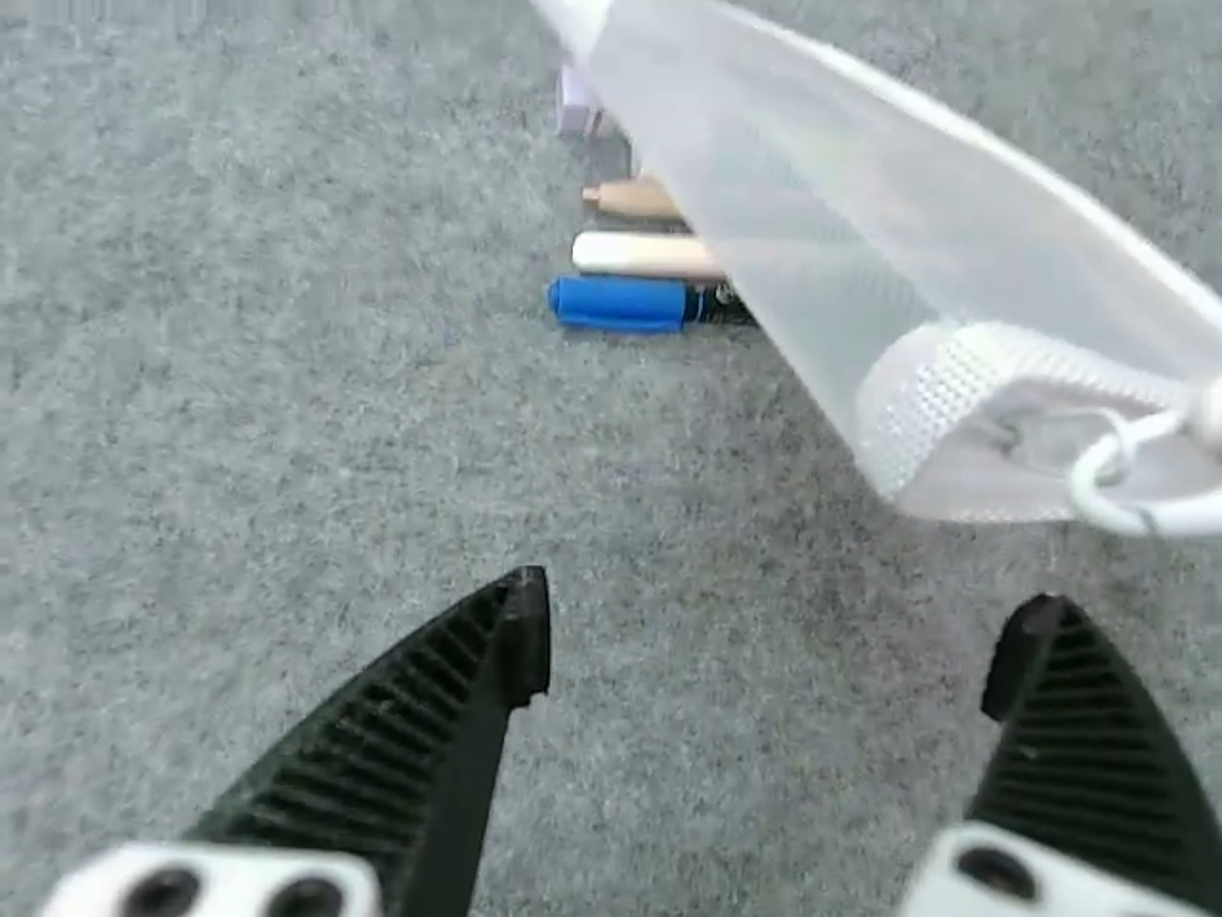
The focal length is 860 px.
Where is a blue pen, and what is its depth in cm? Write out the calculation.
Pixel: (600, 304)
Edges: (649, 331), (652, 279)
Size in the image = sqrt((652 - 649)**2 + (331 - 279)**2) = 52 px
True size ~ 1.6 cm
Depth = focal length * true size / size in the image = 860 * 1.6 / 52 = 26.5 cm
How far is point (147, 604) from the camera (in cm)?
22.0
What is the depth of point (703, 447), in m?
0.261
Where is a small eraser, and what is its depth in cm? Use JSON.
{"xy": [579, 109], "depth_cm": 28.0}
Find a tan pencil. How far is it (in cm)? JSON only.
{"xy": [642, 199], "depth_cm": 27.6}
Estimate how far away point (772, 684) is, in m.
0.246
